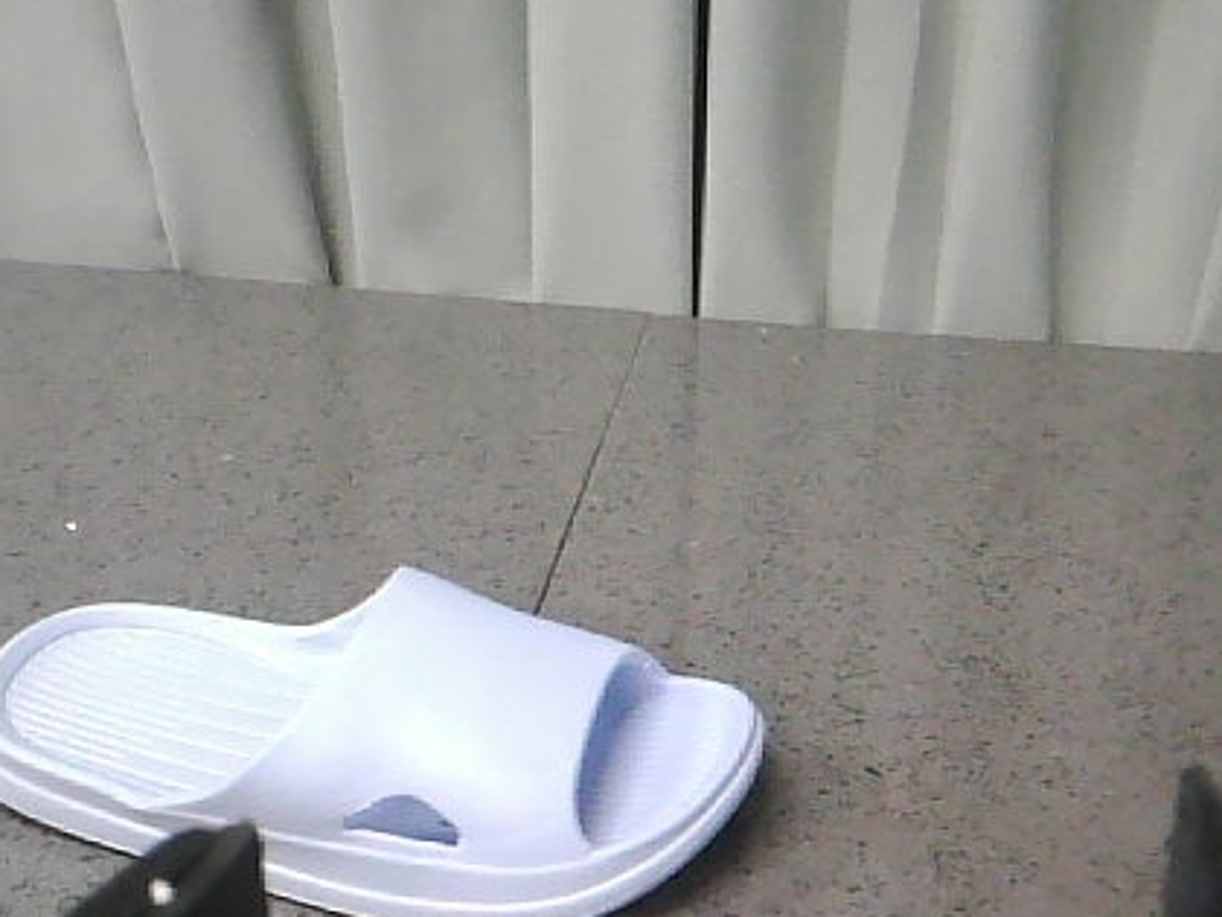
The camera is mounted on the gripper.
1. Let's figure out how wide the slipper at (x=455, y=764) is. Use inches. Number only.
4.0
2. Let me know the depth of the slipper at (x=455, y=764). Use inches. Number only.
15.6
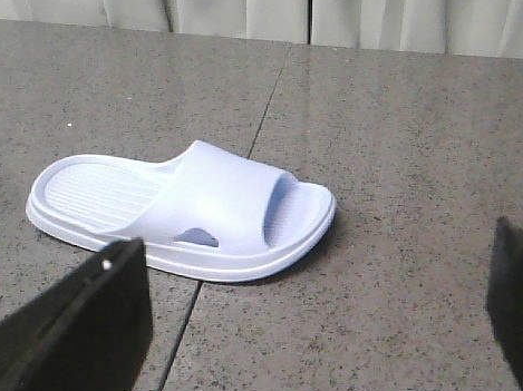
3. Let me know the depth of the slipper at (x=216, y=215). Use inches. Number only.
15.6
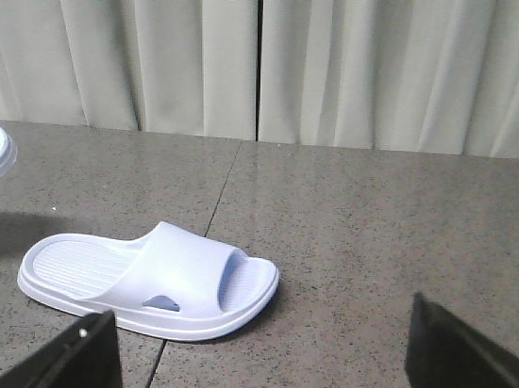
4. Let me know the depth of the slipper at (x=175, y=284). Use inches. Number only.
15.6
